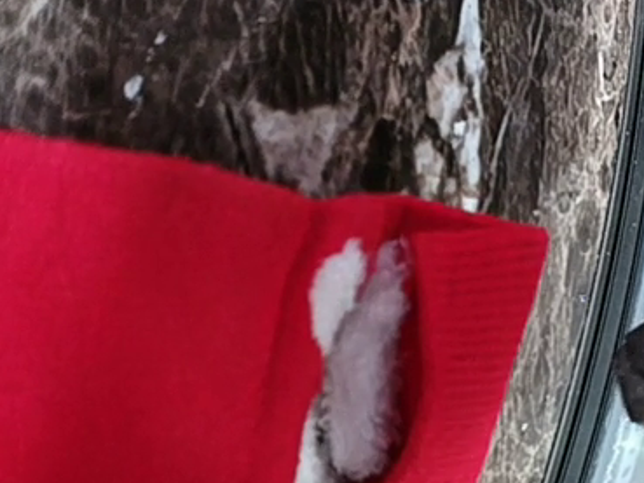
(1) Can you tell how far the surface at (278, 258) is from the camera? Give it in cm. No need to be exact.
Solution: 6 cm.
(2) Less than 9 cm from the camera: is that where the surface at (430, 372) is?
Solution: Yes.
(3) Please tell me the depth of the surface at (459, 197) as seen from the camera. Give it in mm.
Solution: 104 mm.
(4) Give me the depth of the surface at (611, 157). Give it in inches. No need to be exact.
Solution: 7 in.
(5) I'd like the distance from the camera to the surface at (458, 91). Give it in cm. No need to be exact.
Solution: 10 cm.
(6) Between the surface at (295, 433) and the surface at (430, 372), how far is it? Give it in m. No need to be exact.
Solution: 0.02 m.
